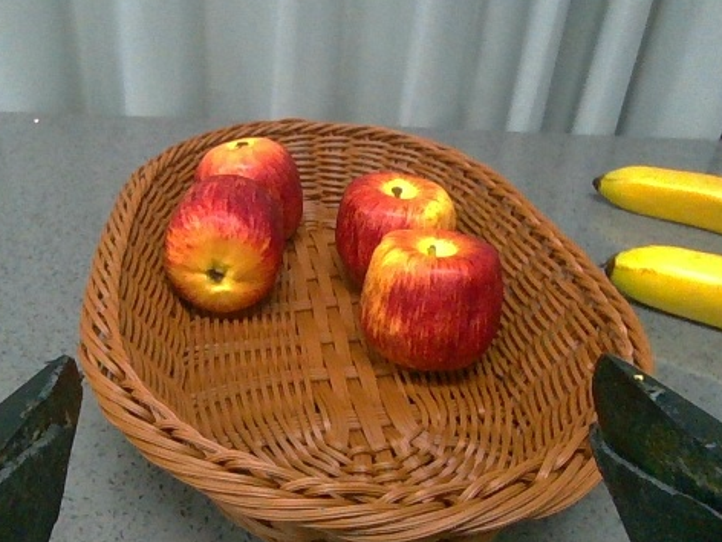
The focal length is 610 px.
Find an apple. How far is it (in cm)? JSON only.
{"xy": [433, 282], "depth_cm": 27.1}
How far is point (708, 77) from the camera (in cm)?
63.7
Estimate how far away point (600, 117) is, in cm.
66.4
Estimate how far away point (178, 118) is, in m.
0.663
